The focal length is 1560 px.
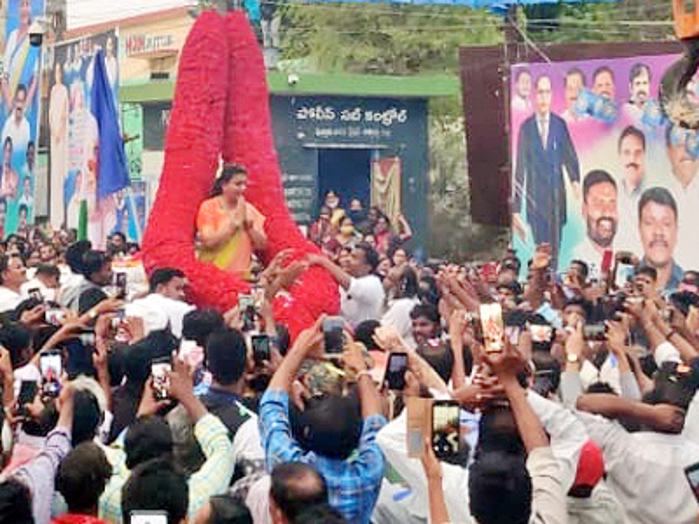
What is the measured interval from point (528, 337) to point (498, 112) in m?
17.7

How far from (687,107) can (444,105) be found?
93.3 ft

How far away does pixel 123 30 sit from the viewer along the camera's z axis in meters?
41.4

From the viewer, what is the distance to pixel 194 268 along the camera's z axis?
1250 cm

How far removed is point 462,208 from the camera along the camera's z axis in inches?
1250

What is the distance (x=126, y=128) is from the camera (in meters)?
31.2

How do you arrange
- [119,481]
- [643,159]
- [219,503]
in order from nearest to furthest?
[219,503] → [119,481] → [643,159]

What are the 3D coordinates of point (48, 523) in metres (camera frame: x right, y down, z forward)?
(-1.08, 0.93, 5.60)

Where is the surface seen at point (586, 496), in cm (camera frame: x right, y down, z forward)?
(78, 78, 532)

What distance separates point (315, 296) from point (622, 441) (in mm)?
6782

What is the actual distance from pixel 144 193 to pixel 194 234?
44.6ft

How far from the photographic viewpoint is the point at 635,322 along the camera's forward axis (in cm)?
1128

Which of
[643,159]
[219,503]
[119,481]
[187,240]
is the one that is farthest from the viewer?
[643,159]

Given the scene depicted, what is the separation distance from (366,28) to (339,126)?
935 cm

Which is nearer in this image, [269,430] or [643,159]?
[269,430]

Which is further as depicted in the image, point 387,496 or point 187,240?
point 187,240

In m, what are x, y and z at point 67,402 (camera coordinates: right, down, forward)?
(-1.10, 0.54, 6.05)

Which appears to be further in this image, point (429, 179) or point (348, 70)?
point (348, 70)

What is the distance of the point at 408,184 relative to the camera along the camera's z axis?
95.6ft

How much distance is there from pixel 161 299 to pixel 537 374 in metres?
3.82

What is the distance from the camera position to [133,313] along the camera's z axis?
33.2 feet

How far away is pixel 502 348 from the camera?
17.1ft

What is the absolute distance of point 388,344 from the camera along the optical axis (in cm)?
647
